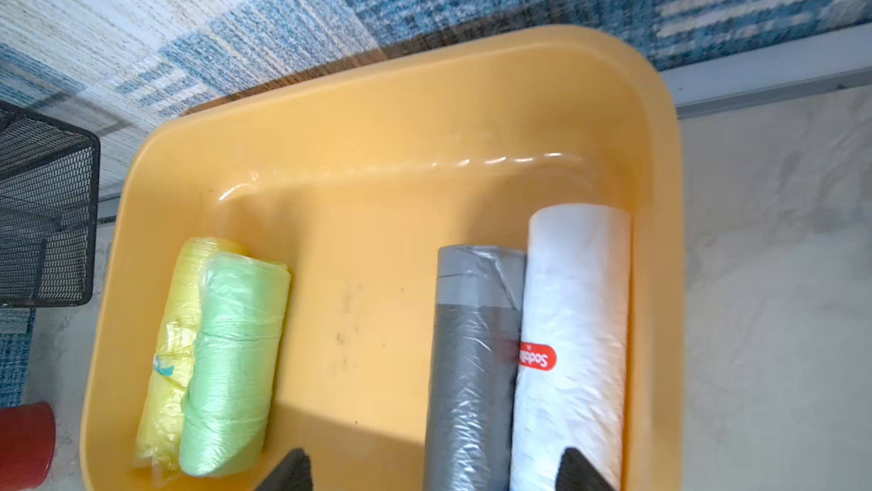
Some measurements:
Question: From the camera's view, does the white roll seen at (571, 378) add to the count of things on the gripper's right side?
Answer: yes

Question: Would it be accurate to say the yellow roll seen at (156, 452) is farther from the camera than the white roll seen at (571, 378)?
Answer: yes

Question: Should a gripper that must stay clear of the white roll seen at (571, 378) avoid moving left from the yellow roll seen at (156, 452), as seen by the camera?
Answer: no

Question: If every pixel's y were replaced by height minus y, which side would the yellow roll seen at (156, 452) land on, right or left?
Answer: left

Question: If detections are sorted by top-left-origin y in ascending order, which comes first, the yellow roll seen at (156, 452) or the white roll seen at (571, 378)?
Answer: the white roll

